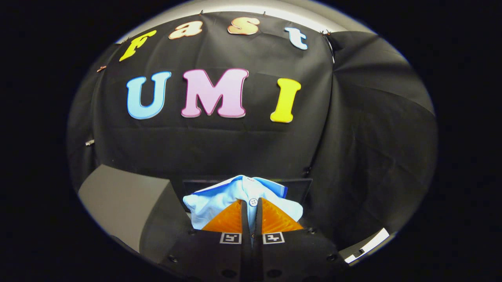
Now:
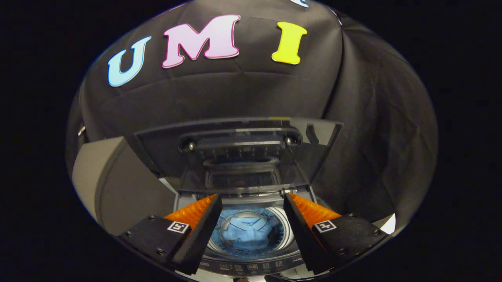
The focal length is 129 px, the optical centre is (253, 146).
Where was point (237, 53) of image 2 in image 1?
[243, 114]
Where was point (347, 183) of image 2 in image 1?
[334, 216]
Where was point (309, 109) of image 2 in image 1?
[299, 160]
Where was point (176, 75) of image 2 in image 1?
[193, 125]
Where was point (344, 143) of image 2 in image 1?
[330, 185]
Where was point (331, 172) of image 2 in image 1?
[320, 209]
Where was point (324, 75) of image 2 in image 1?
[313, 128]
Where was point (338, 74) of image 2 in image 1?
[324, 126]
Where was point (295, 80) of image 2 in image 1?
[287, 137]
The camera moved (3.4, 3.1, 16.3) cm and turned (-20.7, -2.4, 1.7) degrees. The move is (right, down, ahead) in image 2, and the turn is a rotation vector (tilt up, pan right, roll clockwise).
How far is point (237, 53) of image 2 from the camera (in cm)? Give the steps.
In image 1: (243, 114)
Lens distortion: too large to triangulate
Estimated depth ≈ 41.1 cm
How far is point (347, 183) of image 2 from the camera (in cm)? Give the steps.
In image 1: (334, 216)
Lens distortion: too large to triangulate
Estimated depth ≈ 62.8 cm
